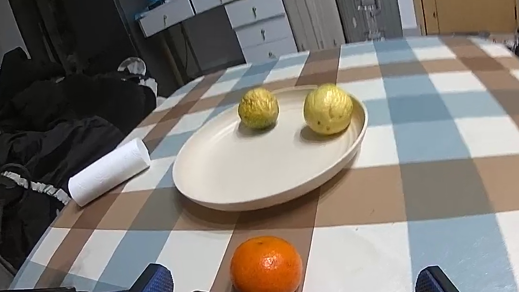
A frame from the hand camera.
> If a robot asked for the item further left, in the camera's view, chose wrongly, which did it take, the white paper roll at pixel column 128, row 159 or the yellow-green fruit at pixel column 327, row 106?
The yellow-green fruit
> A person stands opposite the camera, facing it. Is 'reach left from the white paper roll at pixel column 128, row 159' the right advice for getting the yellow-green fruit at pixel column 327, row 106?
Yes
